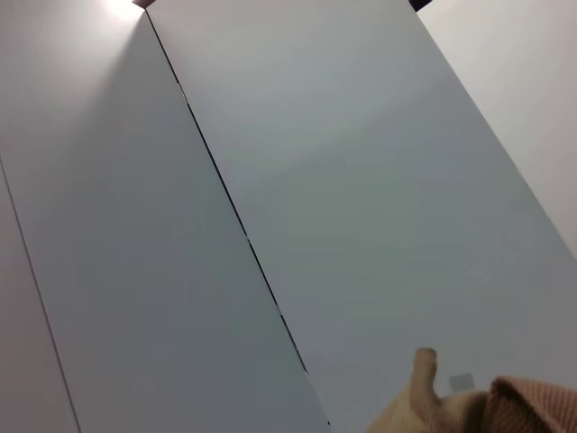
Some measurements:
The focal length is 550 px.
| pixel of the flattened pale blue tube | not in the image |
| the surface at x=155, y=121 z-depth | 0.918 m |
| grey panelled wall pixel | x=270, y=179 |
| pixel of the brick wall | no brick wall visible |
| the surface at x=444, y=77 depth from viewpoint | 0.846 m |
